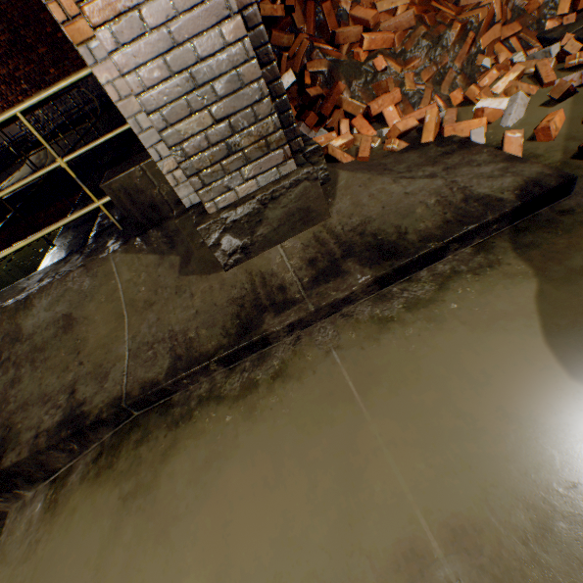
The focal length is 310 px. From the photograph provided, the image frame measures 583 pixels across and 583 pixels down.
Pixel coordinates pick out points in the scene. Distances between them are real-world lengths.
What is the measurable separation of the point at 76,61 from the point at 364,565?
42.0 ft

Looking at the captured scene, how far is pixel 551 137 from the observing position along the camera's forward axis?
2.24m

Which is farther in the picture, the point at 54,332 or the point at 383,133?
the point at 383,133

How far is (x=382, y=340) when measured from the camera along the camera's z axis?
166 centimetres

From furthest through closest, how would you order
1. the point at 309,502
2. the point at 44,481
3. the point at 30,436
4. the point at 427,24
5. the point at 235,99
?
the point at 427,24, the point at 44,481, the point at 30,436, the point at 235,99, the point at 309,502

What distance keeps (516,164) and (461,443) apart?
5.89 ft

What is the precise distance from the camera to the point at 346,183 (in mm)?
2358

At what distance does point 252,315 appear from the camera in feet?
6.39

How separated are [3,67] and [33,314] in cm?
1073

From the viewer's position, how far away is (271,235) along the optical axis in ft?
7.23

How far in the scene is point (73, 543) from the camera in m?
1.62

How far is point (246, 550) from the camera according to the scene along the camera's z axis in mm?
1244

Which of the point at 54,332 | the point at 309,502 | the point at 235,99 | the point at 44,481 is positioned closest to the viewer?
the point at 309,502

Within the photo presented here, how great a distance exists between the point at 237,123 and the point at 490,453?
2.01 m

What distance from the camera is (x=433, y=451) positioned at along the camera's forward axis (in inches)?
49.1

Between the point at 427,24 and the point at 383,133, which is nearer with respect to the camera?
the point at 383,133

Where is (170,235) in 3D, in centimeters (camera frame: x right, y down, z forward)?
(-97, -45, 250)

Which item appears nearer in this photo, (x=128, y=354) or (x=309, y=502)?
(x=309, y=502)

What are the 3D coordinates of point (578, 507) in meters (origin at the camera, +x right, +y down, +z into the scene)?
(0.92, 0.69, 1.01)

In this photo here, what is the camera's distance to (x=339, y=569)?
1.11 meters

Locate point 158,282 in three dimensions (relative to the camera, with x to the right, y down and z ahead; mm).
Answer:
(-1021, -68, 2382)

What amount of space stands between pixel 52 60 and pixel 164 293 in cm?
1101

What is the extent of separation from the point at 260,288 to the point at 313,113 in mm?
1996
